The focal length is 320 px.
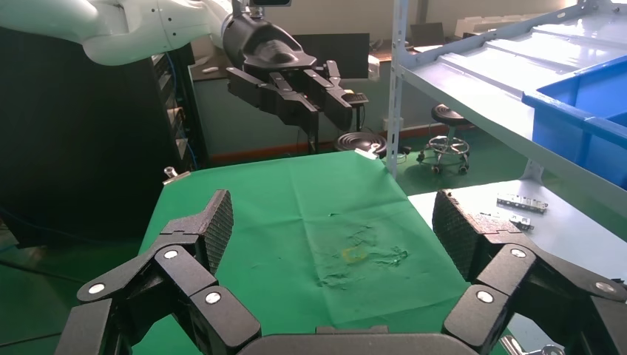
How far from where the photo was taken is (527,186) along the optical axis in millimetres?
905

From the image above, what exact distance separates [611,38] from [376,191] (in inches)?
20.28

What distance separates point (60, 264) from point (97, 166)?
0.60 m

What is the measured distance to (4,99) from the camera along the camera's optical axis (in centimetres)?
140.0

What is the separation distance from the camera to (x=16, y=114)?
144.0cm

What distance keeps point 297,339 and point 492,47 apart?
79.5cm

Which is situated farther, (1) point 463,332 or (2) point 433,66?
(2) point 433,66

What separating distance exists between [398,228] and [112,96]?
149.0cm

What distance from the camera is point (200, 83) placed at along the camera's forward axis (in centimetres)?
218.5

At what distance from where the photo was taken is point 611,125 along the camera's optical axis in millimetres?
286

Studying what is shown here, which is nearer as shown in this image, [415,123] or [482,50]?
[482,50]

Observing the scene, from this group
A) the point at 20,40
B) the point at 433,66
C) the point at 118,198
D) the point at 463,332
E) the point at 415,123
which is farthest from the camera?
the point at 415,123

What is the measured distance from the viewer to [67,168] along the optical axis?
161.5cm

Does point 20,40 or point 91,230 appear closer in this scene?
point 20,40

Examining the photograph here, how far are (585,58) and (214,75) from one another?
79.64 inches

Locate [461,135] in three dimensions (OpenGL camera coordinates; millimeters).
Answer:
(1250, 389, -2750)

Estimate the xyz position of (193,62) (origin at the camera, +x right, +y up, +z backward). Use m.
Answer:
(-0.827, 0.802, -2.170)

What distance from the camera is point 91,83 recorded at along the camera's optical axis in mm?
1452

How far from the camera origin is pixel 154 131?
1.63 m

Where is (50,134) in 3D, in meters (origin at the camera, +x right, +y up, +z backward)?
(-1.259, 0.223, -1.516)

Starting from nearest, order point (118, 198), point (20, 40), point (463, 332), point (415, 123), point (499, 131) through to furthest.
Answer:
1. point (463, 332)
2. point (499, 131)
3. point (20, 40)
4. point (118, 198)
5. point (415, 123)

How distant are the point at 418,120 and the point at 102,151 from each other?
2.25 metres

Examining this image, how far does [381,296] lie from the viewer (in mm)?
519
